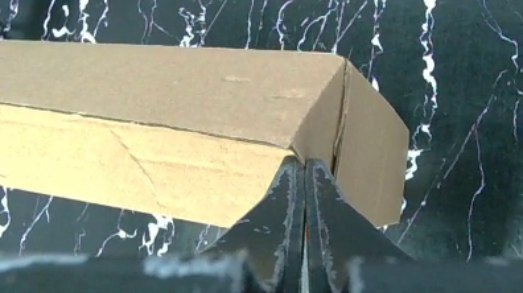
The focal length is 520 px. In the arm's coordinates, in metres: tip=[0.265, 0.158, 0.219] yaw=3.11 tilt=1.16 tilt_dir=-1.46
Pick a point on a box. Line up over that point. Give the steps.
Box: at (174, 131)
Going straight down, the gripper lands at: (405, 210)
Gap right in the image ≈ -0.048 m
Gap up in the image ≈ 0.016 m
Image right, in the arm's axes = (cos(yaw), sin(yaw)) = (cos(3.11), sin(3.11)) = (-1.000, 0.032)
Image up, in the arm's axes = (-sin(yaw), cos(yaw)) = (-0.032, -1.000)
Move = gap right × image right + gap up × image up = -0.048 × (-1.000, 0.032) + 0.016 × (-0.032, -1.000) = (0.047, -0.018) m
Goal = tip + move = (0.265, 0.158) + (0.047, -0.018) = (0.312, 0.140) m
Length of the move = √(0.047² + (-0.018)²) = 0.050 m
Lined up before moving (within 0.02 m)? 0.050 ≥ 0.02, so no
